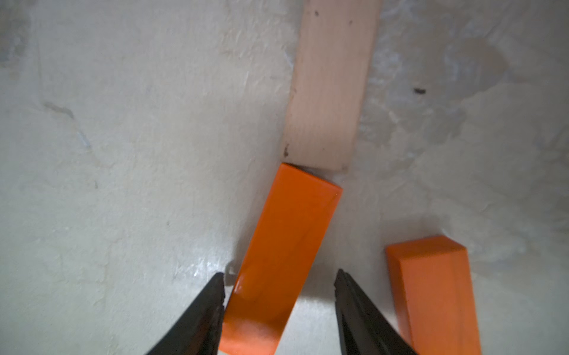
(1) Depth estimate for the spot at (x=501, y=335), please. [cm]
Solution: 10.0 centimetres.
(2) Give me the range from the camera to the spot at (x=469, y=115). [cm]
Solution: 9.1 centimetres.
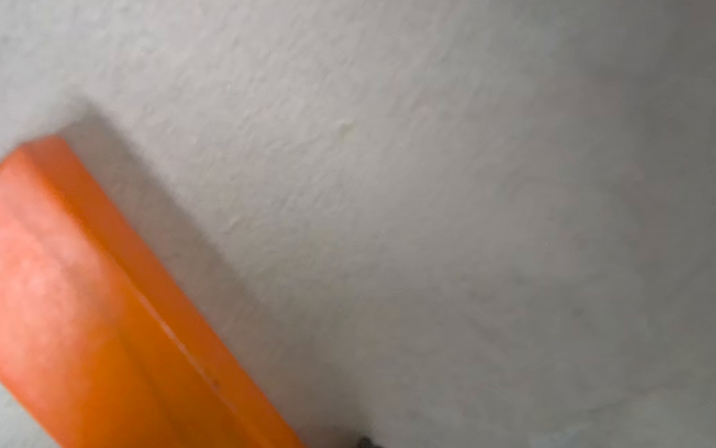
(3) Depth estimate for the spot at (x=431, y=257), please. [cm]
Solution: 9.2 centimetres.
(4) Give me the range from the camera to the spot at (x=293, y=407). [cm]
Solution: 9.3 centimetres.
